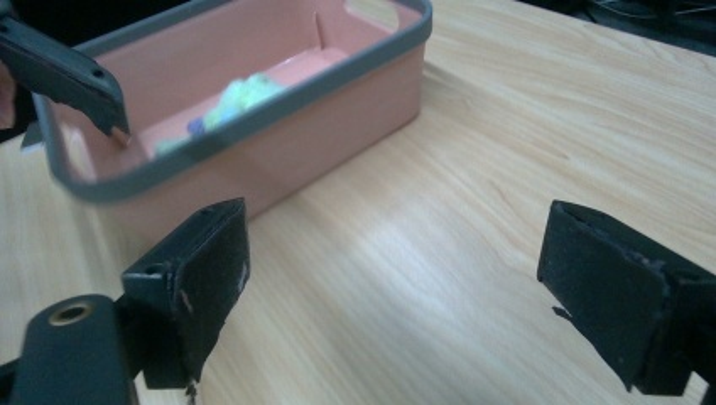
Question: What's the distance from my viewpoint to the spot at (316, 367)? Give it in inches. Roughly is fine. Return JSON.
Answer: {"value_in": 8}

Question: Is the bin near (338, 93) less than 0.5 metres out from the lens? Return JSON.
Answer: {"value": true}

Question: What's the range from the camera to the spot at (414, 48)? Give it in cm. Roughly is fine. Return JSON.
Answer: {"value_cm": 26}

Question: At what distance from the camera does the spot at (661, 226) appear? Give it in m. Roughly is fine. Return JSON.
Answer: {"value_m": 0.23}

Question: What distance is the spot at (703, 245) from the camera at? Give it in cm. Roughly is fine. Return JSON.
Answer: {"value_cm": 22}

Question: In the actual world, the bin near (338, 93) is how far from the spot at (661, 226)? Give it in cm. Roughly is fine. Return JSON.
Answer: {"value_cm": 22}

